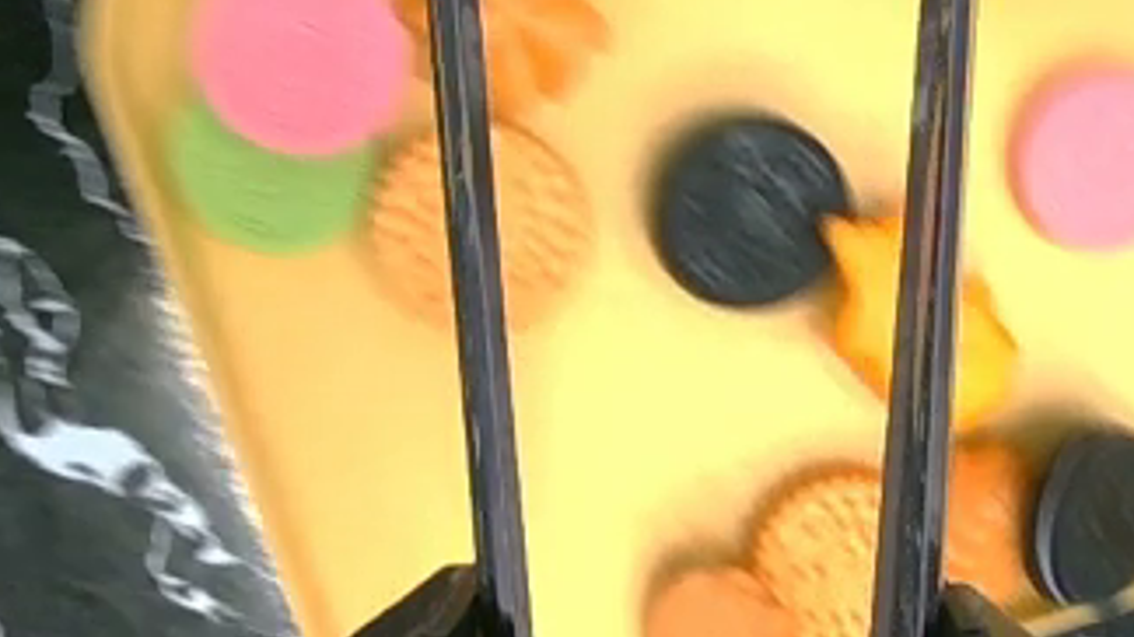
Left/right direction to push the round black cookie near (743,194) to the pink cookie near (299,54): left.
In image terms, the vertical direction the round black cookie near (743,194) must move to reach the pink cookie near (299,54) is up.
